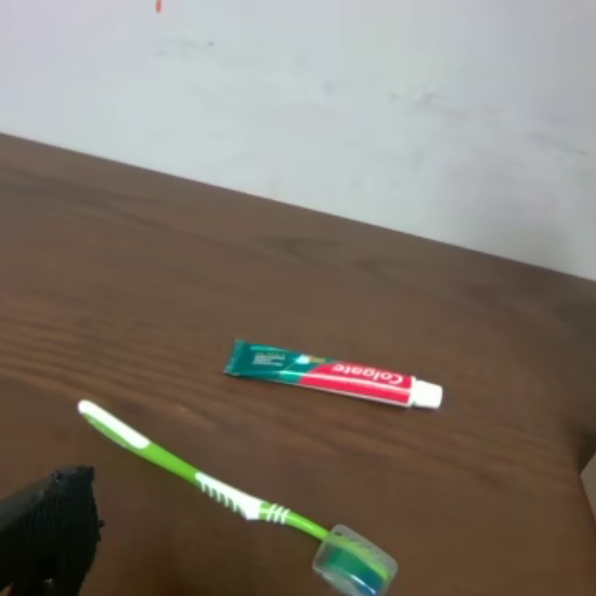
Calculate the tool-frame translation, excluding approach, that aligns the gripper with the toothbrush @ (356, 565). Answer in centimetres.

0.7 centimetres right; 15.1 centimetres down.

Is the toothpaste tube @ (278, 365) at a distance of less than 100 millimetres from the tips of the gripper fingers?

Nope

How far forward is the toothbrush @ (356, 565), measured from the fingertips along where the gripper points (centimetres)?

About 10.0 centimetres.

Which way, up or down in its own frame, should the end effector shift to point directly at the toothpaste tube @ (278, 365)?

Down.

